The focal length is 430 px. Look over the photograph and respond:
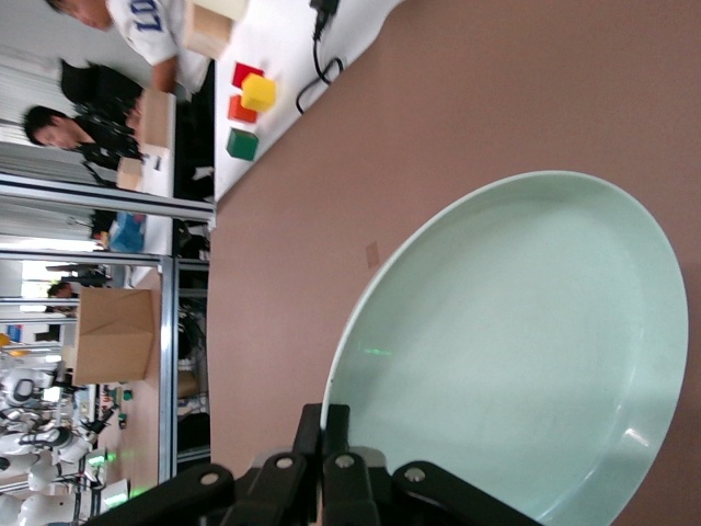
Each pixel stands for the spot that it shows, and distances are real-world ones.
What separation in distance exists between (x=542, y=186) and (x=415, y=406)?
0.098 m

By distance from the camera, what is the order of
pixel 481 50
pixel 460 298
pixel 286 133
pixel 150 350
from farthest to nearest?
pixel 150 350 > pixel 286 133 > pixel 481 50 > pixel 460 298

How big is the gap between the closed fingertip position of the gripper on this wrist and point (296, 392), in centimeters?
52.7

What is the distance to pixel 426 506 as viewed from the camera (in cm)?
10.0

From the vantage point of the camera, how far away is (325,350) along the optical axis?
60.2cm

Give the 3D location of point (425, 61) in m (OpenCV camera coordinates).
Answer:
(0.078, -0.223, 0.458)

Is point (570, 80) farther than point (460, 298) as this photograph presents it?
Yes

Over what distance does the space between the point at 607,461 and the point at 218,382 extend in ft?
3.020

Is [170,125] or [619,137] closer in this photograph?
[619,137]

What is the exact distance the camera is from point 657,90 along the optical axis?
0.904 feet

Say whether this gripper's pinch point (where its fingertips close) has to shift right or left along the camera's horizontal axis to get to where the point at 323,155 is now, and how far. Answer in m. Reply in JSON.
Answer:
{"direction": "left", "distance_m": 0.035}

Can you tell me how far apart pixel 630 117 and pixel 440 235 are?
0.227 m

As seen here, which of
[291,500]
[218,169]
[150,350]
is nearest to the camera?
[291,500]

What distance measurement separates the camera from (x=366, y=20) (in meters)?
0.557

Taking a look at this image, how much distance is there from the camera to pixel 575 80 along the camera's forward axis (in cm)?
32.1

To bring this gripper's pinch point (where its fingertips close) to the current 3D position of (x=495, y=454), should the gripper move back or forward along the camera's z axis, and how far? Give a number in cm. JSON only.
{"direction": "forward", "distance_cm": 2.1}

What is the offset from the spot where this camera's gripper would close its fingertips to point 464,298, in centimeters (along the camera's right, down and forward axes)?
(5.5, -5.0, 0.5)

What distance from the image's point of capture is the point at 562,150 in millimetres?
327

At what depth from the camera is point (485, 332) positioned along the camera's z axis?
0.176 meters

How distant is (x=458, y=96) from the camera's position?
0.417 metres

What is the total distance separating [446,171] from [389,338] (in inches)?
12.00

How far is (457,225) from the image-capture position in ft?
0.506

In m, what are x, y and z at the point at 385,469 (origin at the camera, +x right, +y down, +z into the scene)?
(0.009, 0.058, 0.122)

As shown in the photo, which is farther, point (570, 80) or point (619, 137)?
point (570, 80)

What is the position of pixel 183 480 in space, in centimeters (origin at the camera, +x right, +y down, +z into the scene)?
(-4.4, 5.5, 10.9)

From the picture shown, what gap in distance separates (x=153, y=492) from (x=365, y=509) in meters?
0.054

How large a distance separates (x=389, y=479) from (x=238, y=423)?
83.7 cm
